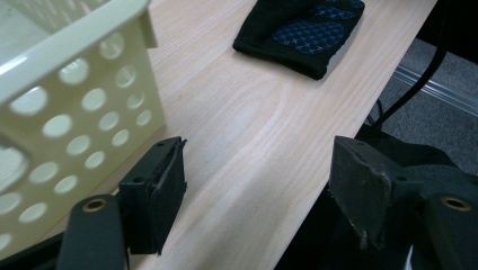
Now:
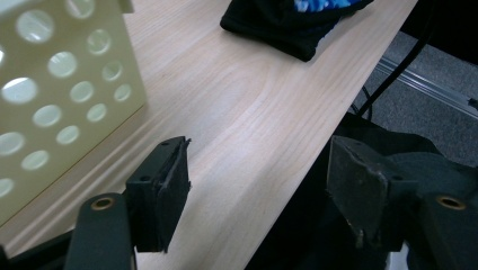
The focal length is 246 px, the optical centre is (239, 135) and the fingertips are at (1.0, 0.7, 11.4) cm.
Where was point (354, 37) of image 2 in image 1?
[365, 54]
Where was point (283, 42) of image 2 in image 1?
[295, 61]
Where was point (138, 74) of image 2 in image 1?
[158, 100]
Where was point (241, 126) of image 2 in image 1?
[256, 146]
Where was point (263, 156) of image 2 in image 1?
[277, 176]
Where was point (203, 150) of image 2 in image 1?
[219, 170]
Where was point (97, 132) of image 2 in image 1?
[120, 154]
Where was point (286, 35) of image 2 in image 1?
[298, 55]
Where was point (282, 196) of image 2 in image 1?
[297, 216]
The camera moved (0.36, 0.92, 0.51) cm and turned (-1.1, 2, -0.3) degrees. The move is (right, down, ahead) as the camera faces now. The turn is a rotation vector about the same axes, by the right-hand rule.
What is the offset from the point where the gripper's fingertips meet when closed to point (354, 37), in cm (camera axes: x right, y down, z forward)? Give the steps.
Same point in image 1: (365, 54)
Lens distortion: small
Corrected for the turn = (365, 54) rotated by (1.1, -2, 0.3) degrees = (356, 51)
Parallax in y = 51 − 37 = 14 px
Pixels from centre = 51 − 135 = -84 px
Depth = (focal length × move down − pixels from centre × move ahead) ÷ parallax = (246 × 0.92 − (-84) × 0.51) ÷ 14 = (226.32 − (-42.84)) ÷ 14 = 269.16 ÷ 14 = 19.2 cm
Right of the camera = (x − centre x) × depth ÷ focal length = (354 − 239) × 19.2 ÷ 246 = 9.0 cm
Down from the camera = (y − centre y) × depth ÷ focal length = (37 − 135) × 19.2 ÷ 246 = -7.6 cm
From the fingertips = (right, down, depth) − fingertips = (9.0, -7.6, 19.2) − (1.0, 0.7, 11.4) = (8.0, -8.3, 7.8) cm
Would the fingertips close on that exact spot? no
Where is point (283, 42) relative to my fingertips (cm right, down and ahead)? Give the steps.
Same point in image 1: (295, 61)
Lens distortion: small
Corrected for the turn = (295, 61) rotated by (1.1, -2, 0.3) degrees = (287, 57)
Parallax in y = 57 − 42 = 15 px
Pixels from centre = 57 − 135 = -78 px
Depth = (focal length × move down − pixels from centre × move ahead) ÷ parallax = (246 × 0.92 − (-78) × 0.51) ÷ 15 = (226.32 − (-39.78)) ÷ 15 = 266.1 ÷ 15 = 17.7 cm
Right of the camera = (x − centre x) × depth ÷ focal length = (283 − 239) × 17.7 ÷ 246 = 3.2 cm
Down from the camera = (y − centre y) × depth ÷ focal length = (42 − 135) × 17.7 ÷ 246 = -6.7 cm
From the fingertips = (right, down, depth) − fingertips = (3.2, -6.7, 17.7) − (1.0, 0.7, 11.4) = (2.2, -7.4, 6.3) cm
Would the fingertips close on that exact spot? no
